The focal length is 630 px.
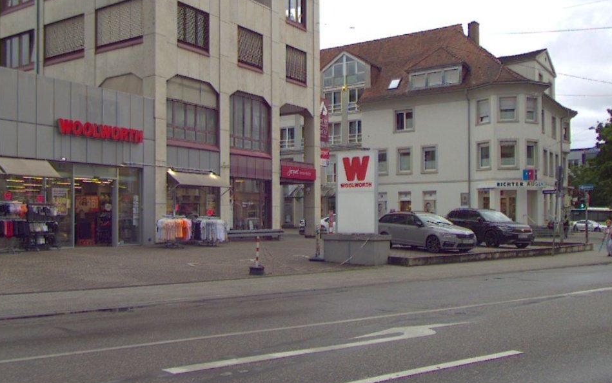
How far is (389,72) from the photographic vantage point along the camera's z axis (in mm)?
57215

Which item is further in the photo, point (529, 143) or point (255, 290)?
point (529, 143)

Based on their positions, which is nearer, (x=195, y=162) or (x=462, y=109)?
(x=195, y=162)

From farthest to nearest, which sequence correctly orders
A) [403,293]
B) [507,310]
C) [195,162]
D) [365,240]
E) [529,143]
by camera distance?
[529,143]
[195,162]
[365,240]
[403,293]
[507,310]

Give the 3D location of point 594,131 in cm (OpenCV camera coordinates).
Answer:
(2171, -436, 5162)

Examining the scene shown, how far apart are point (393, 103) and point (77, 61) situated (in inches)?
1296

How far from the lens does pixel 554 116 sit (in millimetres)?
62634

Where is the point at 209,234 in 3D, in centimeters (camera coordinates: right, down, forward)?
(-394, 165, 2536)

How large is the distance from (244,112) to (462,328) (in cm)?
2426

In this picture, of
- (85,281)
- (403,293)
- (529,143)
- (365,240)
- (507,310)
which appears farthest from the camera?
(529,143)

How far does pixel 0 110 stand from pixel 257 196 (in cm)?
1474

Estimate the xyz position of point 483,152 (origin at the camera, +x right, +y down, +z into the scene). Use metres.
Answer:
(13.43, -2.87, 51.17)

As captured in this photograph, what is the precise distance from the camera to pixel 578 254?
2590cm

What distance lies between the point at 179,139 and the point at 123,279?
43.1ft

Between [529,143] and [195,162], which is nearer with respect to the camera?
[195,162]

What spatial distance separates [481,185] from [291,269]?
37.9m

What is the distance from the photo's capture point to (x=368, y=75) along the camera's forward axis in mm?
57914

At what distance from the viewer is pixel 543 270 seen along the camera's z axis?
719 inches

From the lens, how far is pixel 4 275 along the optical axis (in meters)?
13.9

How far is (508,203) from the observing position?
53472 mm

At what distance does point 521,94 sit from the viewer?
50.4m

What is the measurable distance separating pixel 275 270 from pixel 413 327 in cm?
914

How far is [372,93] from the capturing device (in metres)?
55.6
